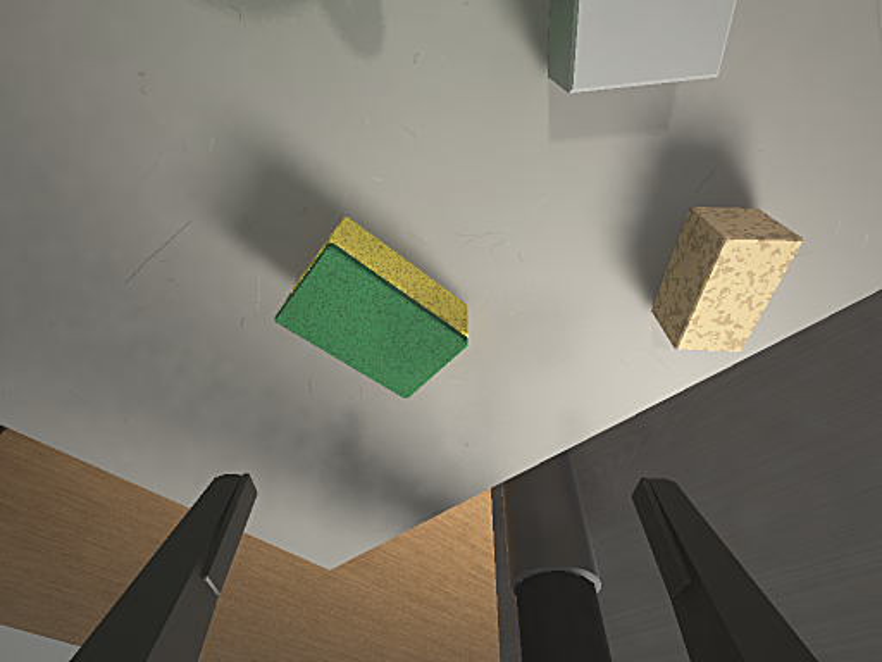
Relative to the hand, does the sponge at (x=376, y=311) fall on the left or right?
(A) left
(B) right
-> (A) left
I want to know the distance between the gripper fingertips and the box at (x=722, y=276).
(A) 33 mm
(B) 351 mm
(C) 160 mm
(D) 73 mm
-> (C) 160 mm
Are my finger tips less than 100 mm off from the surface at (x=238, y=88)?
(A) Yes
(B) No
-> (B) No
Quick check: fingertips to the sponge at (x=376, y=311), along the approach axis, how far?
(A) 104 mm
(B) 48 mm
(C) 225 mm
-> (A) 104 mm
